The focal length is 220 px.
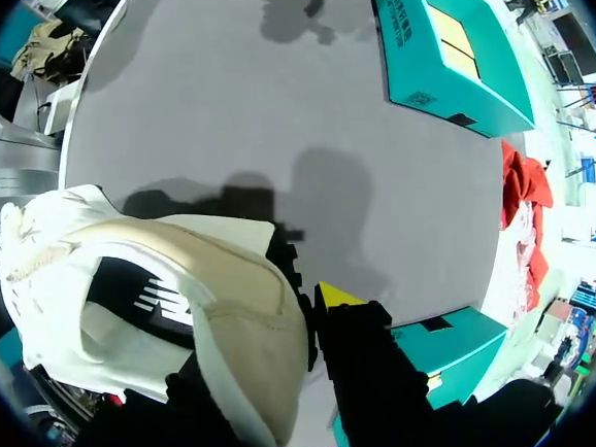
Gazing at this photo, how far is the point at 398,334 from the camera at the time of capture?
1.083ft

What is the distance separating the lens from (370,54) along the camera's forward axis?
278mm

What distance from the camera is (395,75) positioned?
0.857 feet

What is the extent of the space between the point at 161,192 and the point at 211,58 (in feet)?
0.742

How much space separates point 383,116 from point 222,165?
256 millimetres

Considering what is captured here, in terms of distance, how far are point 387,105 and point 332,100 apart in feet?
0.309

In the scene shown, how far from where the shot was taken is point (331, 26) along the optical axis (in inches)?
10.33

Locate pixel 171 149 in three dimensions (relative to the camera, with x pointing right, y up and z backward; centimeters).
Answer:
(-18.5, 10.5, -26.9)

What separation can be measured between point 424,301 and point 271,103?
17.20 inches

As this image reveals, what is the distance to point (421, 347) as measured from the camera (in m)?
0.278

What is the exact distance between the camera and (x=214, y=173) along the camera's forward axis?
28.2 cm

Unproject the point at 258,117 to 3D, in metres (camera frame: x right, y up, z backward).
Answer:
(-0.056, 0.147, -0.277)

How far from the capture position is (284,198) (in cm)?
29.8

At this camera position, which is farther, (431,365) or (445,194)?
(445,194)

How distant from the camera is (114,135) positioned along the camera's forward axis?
249mm

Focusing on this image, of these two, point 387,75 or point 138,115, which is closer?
point 138,115

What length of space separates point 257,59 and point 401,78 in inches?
8.80

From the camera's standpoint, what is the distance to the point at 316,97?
28.1 cm

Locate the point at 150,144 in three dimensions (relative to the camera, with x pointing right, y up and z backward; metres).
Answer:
(-0.227, 0.116, -0.262)

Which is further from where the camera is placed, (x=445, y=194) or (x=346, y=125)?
(x=445, y=194)

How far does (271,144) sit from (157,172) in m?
0.178
